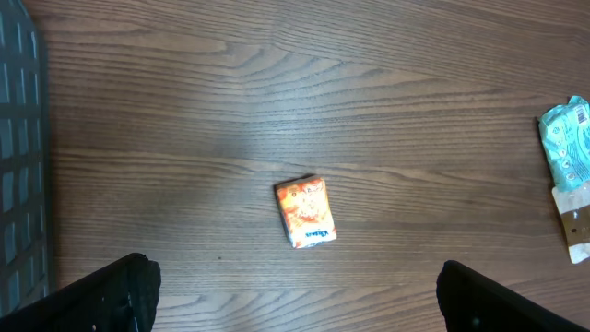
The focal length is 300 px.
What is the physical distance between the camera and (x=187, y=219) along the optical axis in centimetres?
32.8

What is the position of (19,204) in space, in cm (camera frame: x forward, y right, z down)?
(22.0, -20.5, 2.8)

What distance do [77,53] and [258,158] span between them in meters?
0.199

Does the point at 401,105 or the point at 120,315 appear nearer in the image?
the point at 120,315

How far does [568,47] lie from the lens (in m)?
0.424

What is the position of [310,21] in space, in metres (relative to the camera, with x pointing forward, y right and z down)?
(0.329, 0.015, -0.160)

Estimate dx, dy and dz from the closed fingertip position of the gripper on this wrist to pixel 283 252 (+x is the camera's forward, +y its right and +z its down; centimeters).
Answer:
(26.7, -1.5, 6.9)

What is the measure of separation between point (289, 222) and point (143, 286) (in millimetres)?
242

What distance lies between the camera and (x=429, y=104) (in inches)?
15.03

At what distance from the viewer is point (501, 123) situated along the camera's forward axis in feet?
1.361

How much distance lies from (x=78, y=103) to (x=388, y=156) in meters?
0.342

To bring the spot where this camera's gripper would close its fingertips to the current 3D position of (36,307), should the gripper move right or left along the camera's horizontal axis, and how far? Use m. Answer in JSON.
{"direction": "left", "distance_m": 0.052}

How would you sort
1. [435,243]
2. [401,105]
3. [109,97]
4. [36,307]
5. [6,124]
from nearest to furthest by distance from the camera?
1. [36,307]
2. [6,124]
3. [109,97]
4. [401,105]
5. [435,243]

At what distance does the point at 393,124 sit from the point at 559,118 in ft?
0.831

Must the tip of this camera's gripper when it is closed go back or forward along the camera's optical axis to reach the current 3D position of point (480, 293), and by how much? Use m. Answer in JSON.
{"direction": "back", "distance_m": 0.020}

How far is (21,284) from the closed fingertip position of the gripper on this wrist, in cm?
24.6

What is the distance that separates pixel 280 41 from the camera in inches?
12.78

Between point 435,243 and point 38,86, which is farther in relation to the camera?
point 435,243

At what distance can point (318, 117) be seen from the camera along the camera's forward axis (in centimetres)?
34.8

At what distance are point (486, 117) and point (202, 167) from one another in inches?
14.85

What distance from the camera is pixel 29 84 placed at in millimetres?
233

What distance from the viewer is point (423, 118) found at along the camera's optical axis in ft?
1.256

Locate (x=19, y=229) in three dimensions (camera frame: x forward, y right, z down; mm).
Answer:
(220, -205, 46)

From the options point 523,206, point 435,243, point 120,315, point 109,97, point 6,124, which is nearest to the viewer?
point 120,315

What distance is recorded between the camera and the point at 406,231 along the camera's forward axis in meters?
0.402

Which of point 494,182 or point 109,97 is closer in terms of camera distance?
point 109,97

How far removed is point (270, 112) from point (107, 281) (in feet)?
0.899
